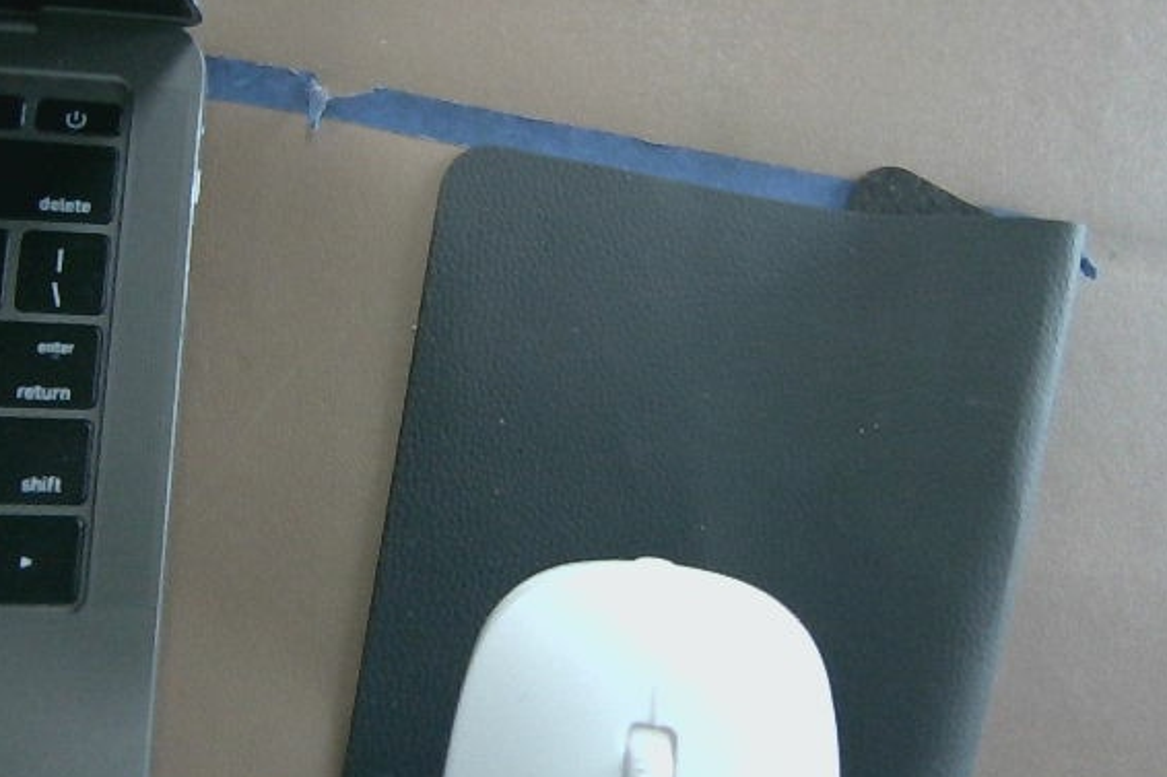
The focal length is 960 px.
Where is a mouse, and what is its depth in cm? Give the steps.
Position in the image: (646, 695)
Endpoints: (460, 695), (829, 695)
Span in pixels = 829 − 460 = 369 px
Actual span ≈ 5.3 cm
Depth = focal length × actual span / span in pixels = 960 × 5.3 / 369 = 13.8 cm
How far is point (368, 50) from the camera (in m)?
0.217
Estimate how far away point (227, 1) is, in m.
0.214
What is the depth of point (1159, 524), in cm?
23.2
